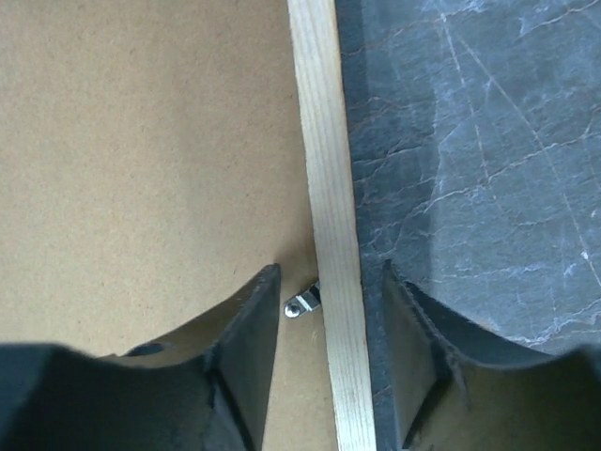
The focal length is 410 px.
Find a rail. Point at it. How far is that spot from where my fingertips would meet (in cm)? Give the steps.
Where the fingertips would meet: pixel (330, 272), depth ≈ 15.0 cm
Rail: pixel (326, 310), depth ≈ 15.3 cm
Ahead = object depth - fingertip depth = 15.3 - 15.0 = 0.3 cm
Right of the fingertips ≈ -0.2 cm
Down from the fingertips ≈ 1.5 cm
Total distance = √(ahead² + right² + down²) = √(0.3² + (-0.2)² + 1.5²) = 1.5 cm
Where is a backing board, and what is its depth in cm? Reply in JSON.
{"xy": [127, 169], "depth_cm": 15.2}
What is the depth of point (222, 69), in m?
0.142
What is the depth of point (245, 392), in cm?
9.0
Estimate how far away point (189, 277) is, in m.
0.162
